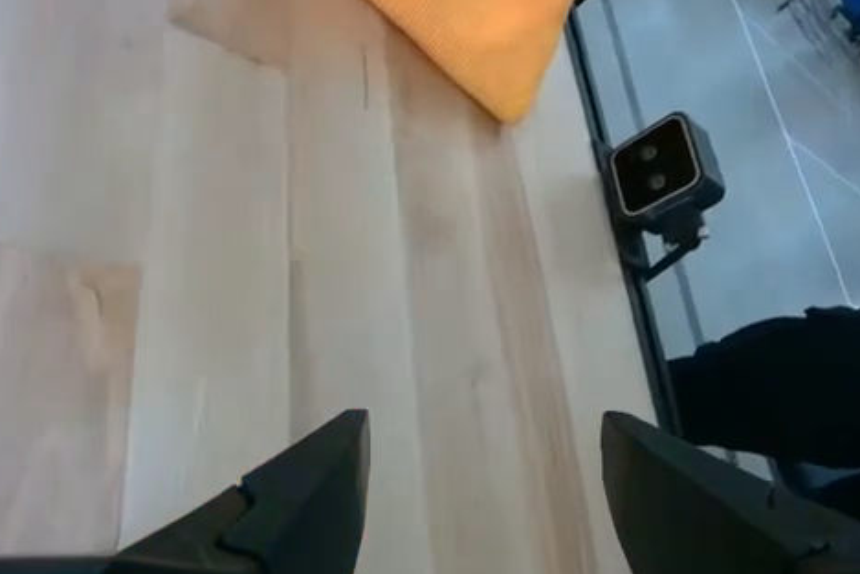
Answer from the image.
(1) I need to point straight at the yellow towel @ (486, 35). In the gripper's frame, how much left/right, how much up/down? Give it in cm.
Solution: 1.4 cm right, 9.1 cm up
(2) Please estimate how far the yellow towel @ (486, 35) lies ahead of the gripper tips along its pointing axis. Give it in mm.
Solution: 206 mm
